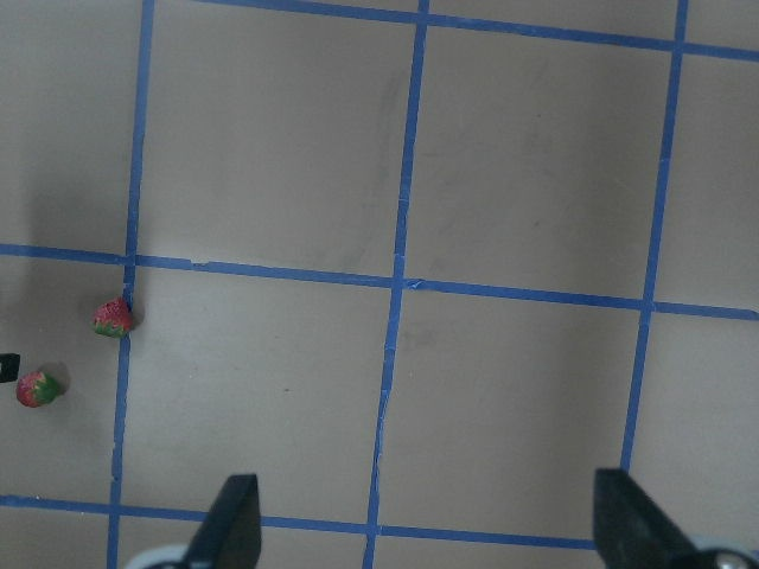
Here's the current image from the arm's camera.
- Determine if the strawberry located at [112, 320] is positioned left of the end effector.
= yes
- What's the approach distance from the fingertips to the strawberry located at [112, 320], in centimetres? Number only.
= 31.1
